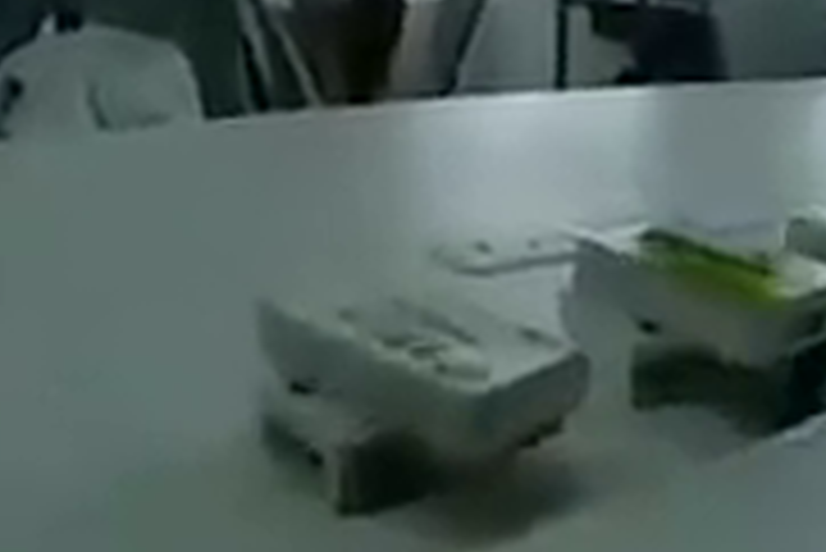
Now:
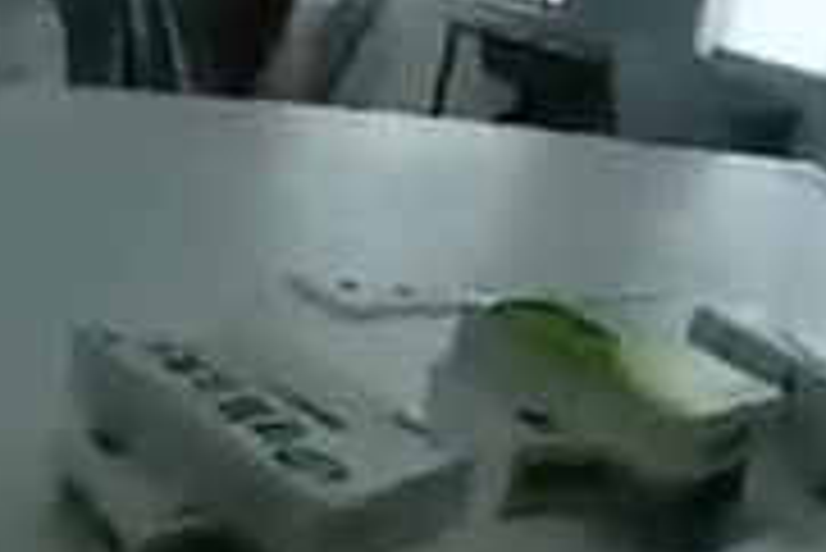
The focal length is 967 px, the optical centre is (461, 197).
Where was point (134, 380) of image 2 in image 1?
[313, 334]
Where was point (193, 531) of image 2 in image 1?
[376, 438]
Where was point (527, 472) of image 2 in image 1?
[645, 368]
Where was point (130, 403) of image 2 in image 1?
[313, 353]
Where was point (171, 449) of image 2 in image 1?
[351, 380]
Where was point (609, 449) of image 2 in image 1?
[712, 342]
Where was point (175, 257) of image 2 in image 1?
[330, 248]
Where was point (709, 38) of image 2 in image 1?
out of view
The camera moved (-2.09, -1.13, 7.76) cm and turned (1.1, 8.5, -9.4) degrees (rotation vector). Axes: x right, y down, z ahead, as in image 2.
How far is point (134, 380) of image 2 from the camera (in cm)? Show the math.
Same point in image 1: (313, 334)
Lens distortion: too large to triangulate
Depth ~ 27.9 cm
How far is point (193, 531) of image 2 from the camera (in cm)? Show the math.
Same point in image 1: (376, 438)
Lens distortion: too large to triangulate
Depth ~ 25.6 cm
